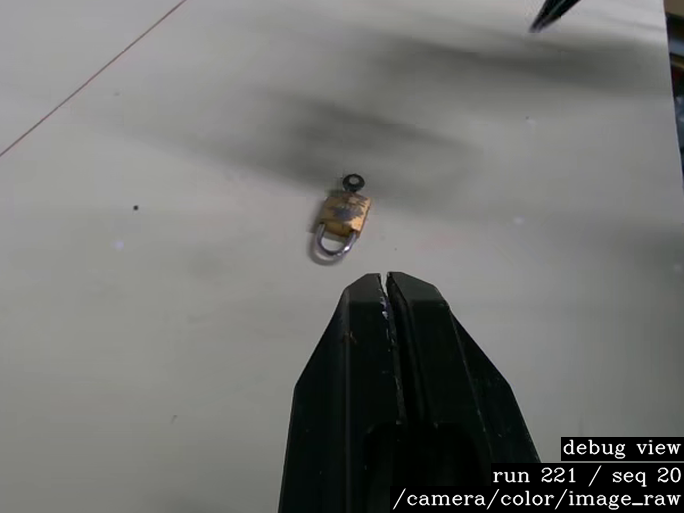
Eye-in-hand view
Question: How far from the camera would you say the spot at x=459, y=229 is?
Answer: 231 mm

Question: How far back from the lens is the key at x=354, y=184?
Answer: 244 mm

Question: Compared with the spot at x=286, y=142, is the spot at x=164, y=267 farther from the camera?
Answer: Nope

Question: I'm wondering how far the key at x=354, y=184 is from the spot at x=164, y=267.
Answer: 105 mm

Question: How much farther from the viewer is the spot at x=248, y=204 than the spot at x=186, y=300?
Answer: 35 mm

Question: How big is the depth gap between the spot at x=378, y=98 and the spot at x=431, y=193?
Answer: 48 mm

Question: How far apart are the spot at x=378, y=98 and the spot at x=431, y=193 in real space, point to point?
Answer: 88 mm

